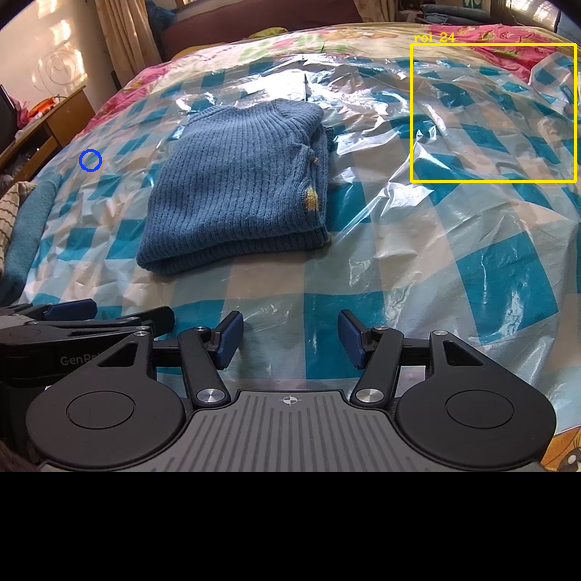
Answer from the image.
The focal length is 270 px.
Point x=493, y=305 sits 0.124 meters from the camera.
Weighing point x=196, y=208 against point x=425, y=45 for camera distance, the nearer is point x=196, y=208.
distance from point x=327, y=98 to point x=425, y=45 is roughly 0.554 meters
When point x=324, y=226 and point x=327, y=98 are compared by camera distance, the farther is point x=327, y=98.
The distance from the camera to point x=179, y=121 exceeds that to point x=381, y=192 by 0.205 meters.
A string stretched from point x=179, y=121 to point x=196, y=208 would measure 0.326 meters.
